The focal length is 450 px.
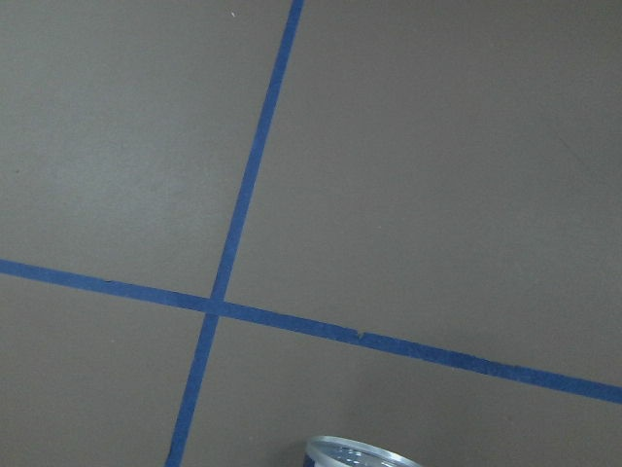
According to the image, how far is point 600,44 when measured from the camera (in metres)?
0.35

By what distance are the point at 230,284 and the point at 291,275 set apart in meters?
0.04

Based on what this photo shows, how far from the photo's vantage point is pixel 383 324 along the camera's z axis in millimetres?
306

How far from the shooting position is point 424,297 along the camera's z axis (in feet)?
1.01

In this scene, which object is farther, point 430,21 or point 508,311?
point 430,21

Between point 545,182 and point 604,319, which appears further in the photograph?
point 545,182

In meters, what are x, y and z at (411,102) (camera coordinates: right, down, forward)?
(0.078, -0.102, 0.348)

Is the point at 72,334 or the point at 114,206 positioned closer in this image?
the point at 72,334

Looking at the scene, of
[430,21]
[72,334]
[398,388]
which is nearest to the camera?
[398,388]

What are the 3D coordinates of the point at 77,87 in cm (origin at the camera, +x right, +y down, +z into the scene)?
(-19.3, -12.3, 37.3)

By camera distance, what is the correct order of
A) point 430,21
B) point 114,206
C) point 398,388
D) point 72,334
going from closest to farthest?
point 398,388 < point 72,334 < point 114,206 < point 430,21

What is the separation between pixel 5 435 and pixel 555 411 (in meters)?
0.36

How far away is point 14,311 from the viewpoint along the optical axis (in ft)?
1.07

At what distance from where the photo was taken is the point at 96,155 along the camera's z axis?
35.5 cm

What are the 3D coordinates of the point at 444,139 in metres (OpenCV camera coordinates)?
(0.100, -0.072, 0.338)

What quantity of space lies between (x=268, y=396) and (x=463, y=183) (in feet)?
0.66

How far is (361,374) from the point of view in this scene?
29.9 cm

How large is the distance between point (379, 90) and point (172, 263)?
0.673 feet

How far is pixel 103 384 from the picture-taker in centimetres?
30.8

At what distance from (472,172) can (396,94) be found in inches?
3.34

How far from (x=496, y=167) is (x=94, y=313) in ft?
1.01

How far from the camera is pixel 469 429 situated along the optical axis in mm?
286

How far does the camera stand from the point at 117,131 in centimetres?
35.9
